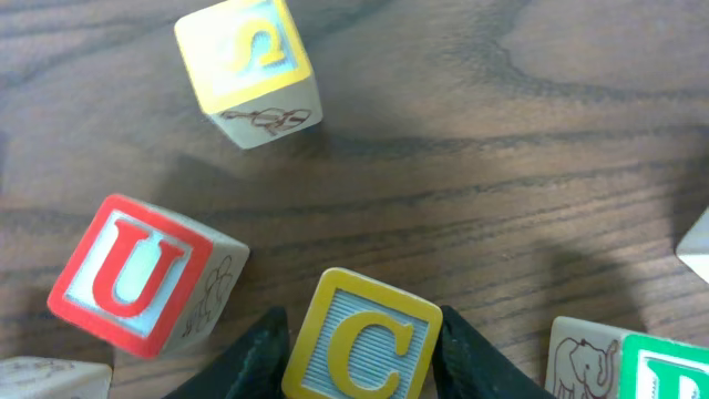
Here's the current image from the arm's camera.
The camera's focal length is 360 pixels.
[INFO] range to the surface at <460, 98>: 12.5 cm
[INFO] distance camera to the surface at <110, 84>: 12.6 cm
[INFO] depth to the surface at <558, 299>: 11.1 cm
